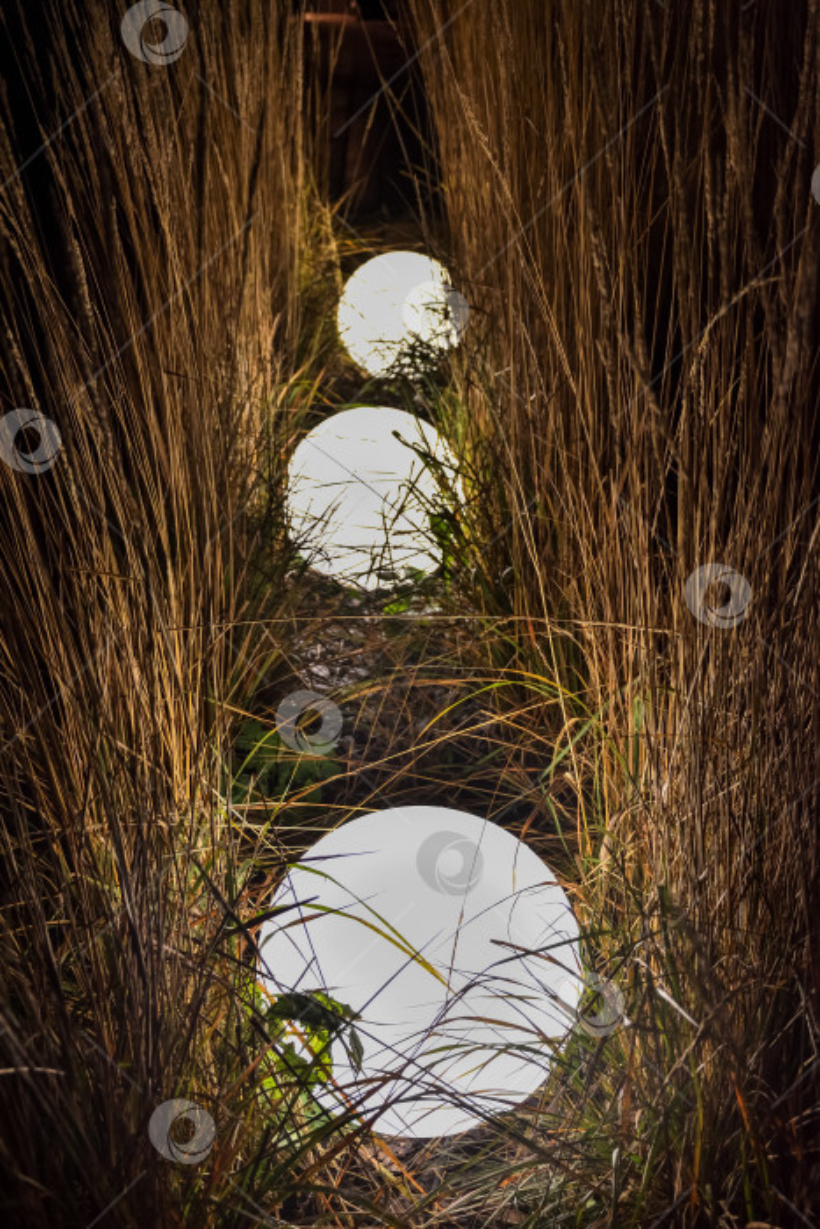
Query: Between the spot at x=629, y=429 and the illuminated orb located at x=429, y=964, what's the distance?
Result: They're about 0.63 m apart.
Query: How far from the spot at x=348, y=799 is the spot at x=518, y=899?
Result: I get 0.55 m.
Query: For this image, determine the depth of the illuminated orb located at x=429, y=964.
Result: Maybe 1.95 m.
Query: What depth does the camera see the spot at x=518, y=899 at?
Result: 2.05 m.
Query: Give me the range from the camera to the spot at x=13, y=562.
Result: Roughly 2.02 m.
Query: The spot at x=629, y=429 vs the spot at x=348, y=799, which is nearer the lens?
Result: Should be the spot at x=629, y=429.
